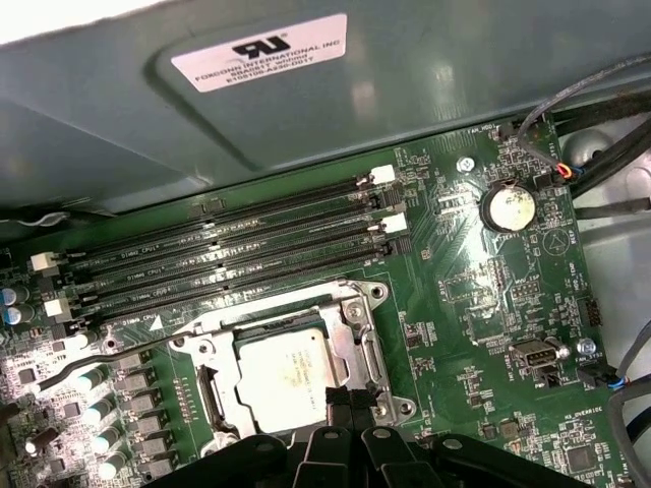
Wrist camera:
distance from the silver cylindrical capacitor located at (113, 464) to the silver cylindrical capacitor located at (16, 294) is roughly 8.8 centimetres
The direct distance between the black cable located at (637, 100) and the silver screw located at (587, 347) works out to 12.3 centimetres.
